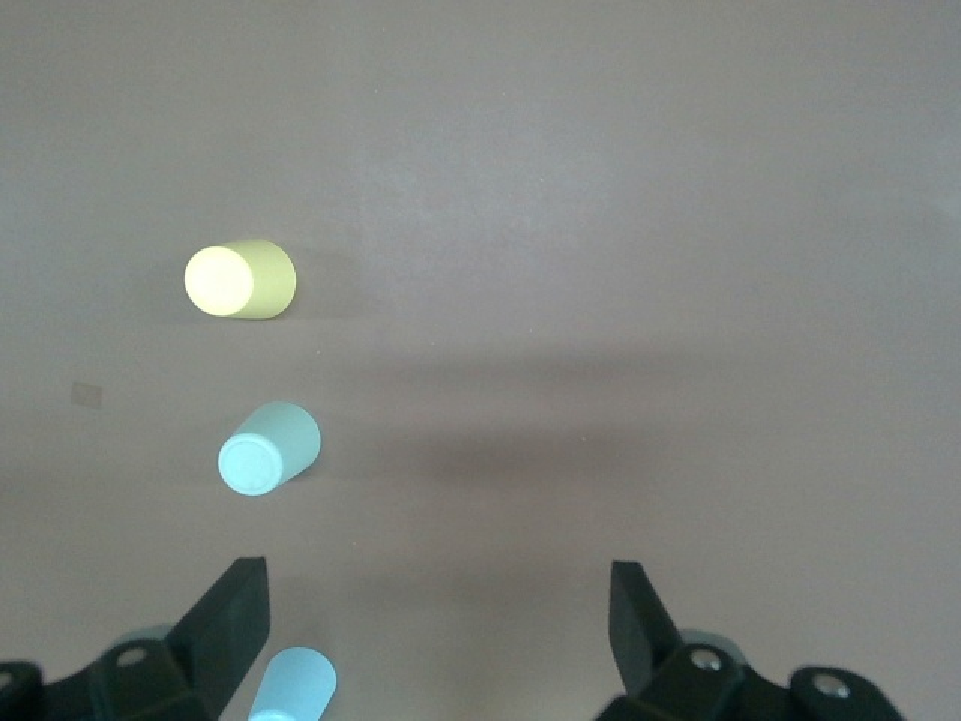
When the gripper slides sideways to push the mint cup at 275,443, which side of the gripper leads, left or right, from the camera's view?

left

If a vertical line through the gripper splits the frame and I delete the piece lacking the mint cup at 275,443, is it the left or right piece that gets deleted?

right

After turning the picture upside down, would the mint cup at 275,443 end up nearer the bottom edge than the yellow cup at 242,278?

no

